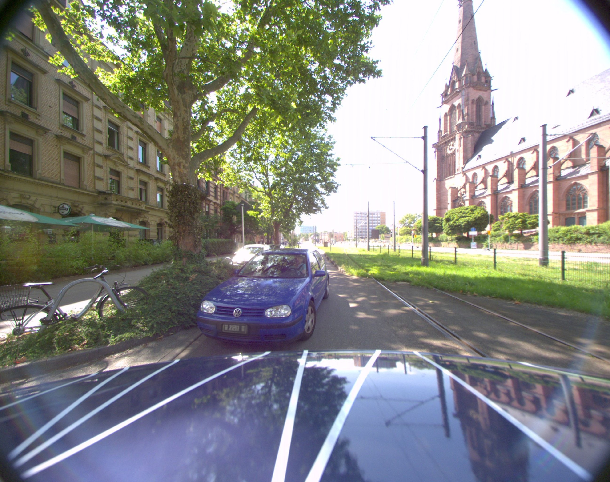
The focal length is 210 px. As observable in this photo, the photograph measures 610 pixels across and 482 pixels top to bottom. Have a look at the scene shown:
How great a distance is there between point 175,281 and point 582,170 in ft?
194

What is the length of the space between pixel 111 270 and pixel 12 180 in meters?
7.39

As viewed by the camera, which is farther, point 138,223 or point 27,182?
point 138,223

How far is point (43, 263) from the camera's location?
7.82 meters

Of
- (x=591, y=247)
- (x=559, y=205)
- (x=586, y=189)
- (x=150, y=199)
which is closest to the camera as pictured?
(x=150, y=199)

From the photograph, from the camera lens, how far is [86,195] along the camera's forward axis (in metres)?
14.8

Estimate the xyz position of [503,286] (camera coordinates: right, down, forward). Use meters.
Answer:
(6.46, 1.42, 7.03)

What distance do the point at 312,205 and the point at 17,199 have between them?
20.7 meters

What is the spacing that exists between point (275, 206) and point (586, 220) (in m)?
47.8

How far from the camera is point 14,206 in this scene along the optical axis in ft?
37.6

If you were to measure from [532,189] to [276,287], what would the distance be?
191ft

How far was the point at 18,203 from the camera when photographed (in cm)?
1139

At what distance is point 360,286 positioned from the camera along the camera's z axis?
7.95m

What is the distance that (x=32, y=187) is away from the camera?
12.0m

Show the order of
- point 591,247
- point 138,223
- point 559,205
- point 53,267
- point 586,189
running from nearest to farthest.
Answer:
point 53,267 → point 138,223 → point 591,247 → point 586,189 → point 559,205

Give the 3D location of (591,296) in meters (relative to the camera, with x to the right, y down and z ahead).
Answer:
(7.78, 1.44, 5.85)

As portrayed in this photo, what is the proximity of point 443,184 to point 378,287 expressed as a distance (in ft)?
244

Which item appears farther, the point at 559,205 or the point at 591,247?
the point at 559,205

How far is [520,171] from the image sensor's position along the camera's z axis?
138 feet

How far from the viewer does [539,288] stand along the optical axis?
677 centimetres

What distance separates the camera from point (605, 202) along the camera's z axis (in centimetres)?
3204

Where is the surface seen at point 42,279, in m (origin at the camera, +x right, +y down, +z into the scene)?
(-9.16, 1.25, 7.43)

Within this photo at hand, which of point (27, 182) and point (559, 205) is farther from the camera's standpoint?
point (559, 205)
